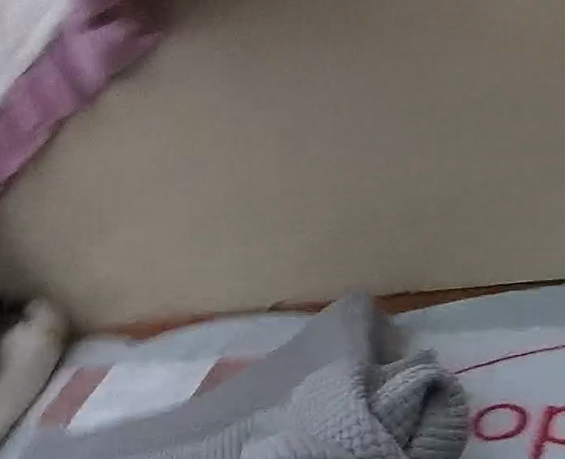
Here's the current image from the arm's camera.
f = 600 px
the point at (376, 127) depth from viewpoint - 26.6 cm.
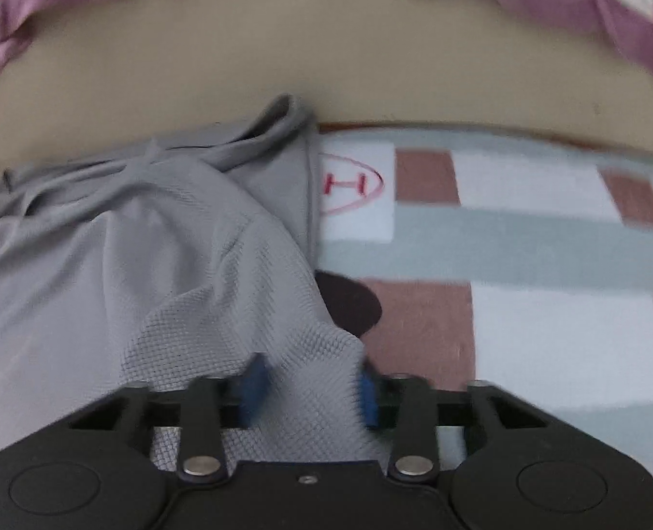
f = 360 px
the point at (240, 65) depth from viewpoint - 27.2 cm.
